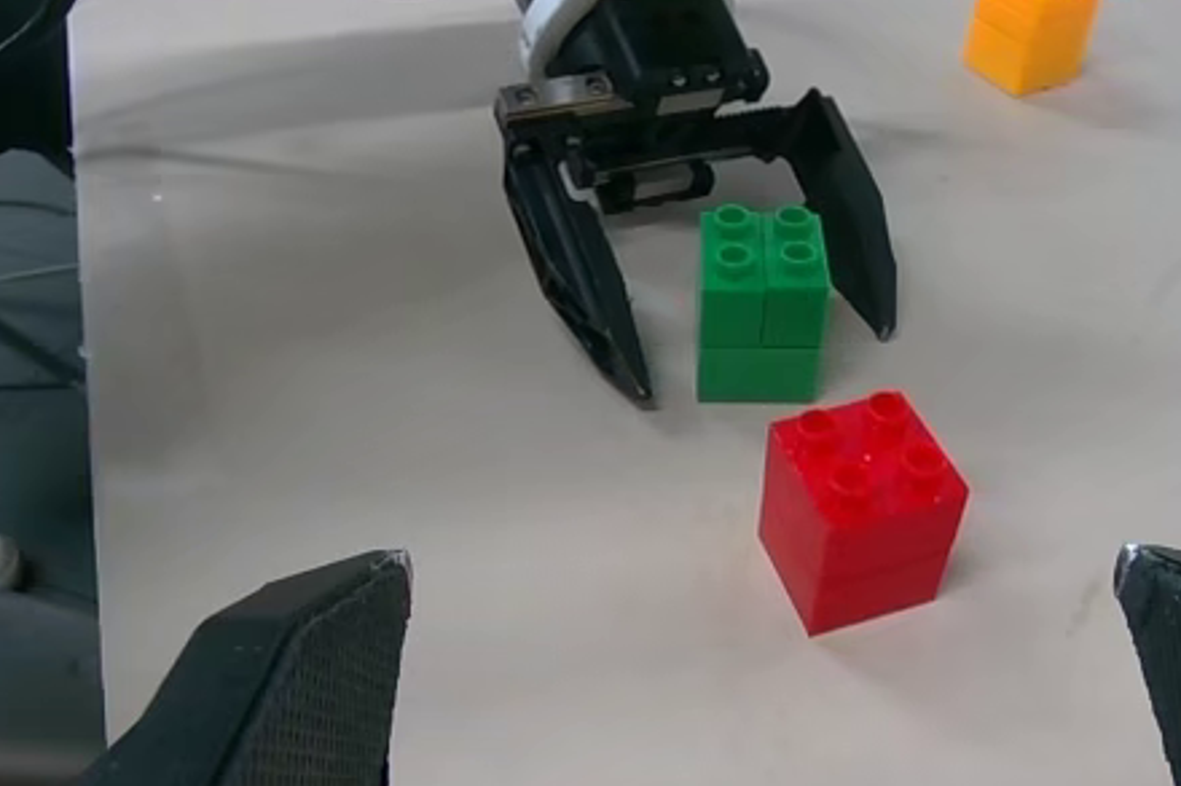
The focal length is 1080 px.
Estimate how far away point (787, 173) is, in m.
0.352
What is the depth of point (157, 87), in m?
0.383
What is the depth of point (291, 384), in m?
0.282
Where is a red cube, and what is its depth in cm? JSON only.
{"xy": [862, 505], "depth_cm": 20.9}
